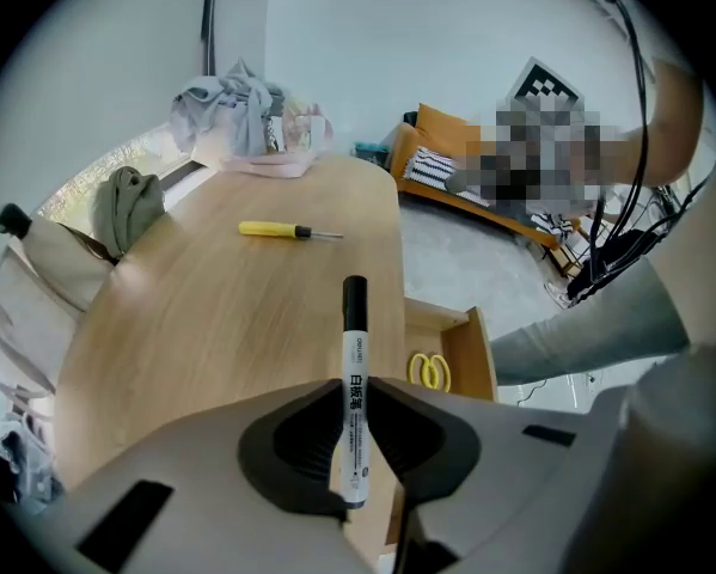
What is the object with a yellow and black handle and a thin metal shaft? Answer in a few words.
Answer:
A screwdriver
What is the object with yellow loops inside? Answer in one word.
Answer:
Drawer
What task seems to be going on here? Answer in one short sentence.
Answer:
The gripper is moving a whiteboard marker, perhaps to put it in the open drawer.
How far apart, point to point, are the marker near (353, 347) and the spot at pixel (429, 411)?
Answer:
0.06 meters
